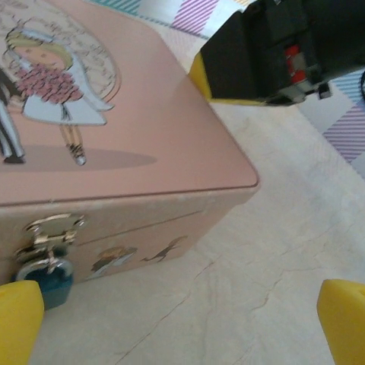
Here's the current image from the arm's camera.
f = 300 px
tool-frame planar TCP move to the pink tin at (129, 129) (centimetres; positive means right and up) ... (-2.4, 3.3)
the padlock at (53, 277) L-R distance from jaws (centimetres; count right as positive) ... -5.2
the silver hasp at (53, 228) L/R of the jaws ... left
